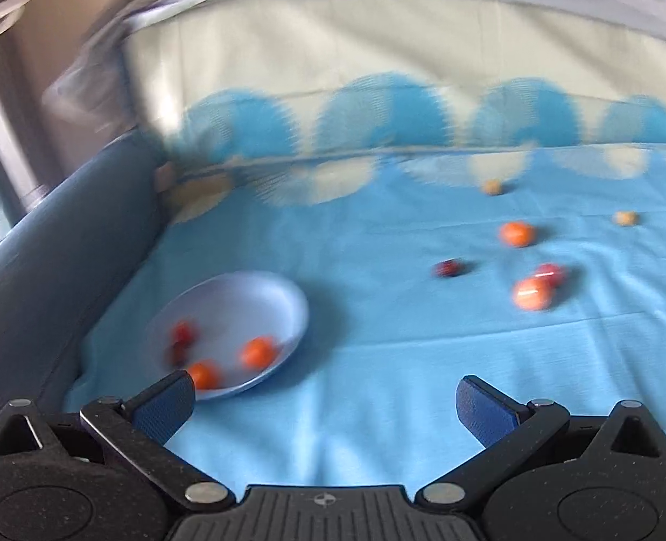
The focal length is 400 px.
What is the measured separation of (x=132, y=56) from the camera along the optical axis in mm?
688

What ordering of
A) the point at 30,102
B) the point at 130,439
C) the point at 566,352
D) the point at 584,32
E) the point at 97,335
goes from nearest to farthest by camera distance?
the point at 130,439, the point at 566,352, the point at 97,335, the point at 584,32, the point at 30,102

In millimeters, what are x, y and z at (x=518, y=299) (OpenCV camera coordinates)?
(216, 32, 436)

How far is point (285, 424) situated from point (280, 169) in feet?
1.805

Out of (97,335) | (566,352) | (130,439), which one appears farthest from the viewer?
(97,335)

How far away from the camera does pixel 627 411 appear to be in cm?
7.3

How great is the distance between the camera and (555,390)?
13.44 inches

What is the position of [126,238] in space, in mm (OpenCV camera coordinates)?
(-351, -56, 625)

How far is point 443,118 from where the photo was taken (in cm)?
72.4

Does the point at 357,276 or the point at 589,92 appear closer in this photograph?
the point at 357,276

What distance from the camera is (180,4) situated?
0.623m

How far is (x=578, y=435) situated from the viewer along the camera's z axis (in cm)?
7.5

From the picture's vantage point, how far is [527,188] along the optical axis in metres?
0.632

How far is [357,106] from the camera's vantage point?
725mm

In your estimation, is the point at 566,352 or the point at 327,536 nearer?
the point at 327,536

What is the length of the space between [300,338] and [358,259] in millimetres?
172

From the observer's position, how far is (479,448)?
31.4 cm

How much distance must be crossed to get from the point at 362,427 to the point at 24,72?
1.254 metres

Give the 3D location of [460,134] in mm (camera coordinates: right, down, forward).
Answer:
(250, -269, 736)

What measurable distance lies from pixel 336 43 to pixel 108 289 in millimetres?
586

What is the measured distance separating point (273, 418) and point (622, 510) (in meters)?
0.368

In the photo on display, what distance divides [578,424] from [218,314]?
475 mm

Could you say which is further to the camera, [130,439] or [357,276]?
[357,276]
